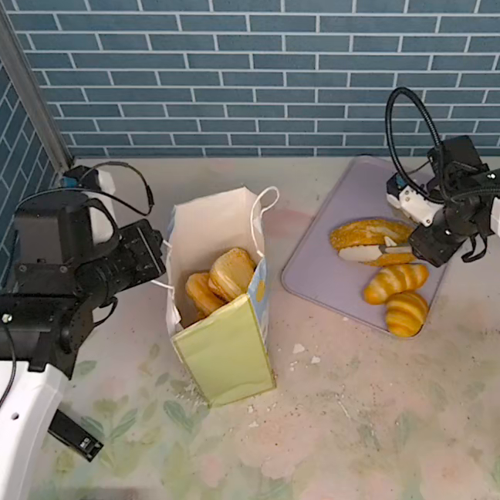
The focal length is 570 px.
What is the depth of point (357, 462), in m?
0.841
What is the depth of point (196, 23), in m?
1.031
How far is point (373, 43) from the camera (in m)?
1.063
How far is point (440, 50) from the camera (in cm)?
107.6
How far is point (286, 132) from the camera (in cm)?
124.1
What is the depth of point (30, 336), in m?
0.471
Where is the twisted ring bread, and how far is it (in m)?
(201, 298), 0.834 m
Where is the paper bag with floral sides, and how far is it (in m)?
(216, 258), 0.850 m
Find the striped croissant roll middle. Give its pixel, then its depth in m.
(384, 282), 1.003 m
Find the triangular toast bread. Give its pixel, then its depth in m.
(230, 277), 0.823 m
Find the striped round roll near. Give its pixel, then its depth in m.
(406, 312), 0.951 m
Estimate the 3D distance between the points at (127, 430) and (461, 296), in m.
0.600
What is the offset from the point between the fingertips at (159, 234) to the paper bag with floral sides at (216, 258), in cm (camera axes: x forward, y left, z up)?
11.0, -5.6, -4.1
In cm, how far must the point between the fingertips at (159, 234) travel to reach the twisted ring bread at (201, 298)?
14.0
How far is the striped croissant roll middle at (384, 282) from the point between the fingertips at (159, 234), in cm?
43.0
